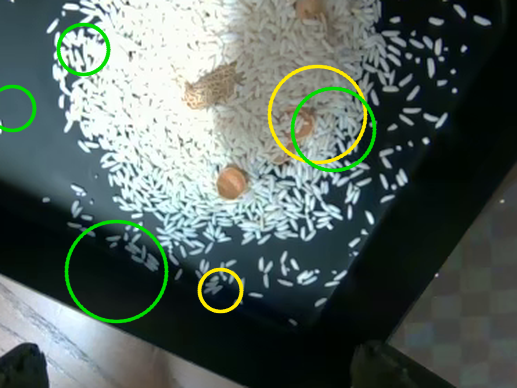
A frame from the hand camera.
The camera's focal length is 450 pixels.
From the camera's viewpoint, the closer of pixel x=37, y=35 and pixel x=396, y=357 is pixel x=396, y=357.
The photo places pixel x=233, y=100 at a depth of 0.182 meters.
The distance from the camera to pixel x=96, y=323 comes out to 0.216 meters.
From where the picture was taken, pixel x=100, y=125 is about 0.185 meters away.
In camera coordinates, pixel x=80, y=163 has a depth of 0.190 meters.
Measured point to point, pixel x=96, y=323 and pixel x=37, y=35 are 0.137 meters apart.
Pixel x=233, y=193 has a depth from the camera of 0.195 meters.
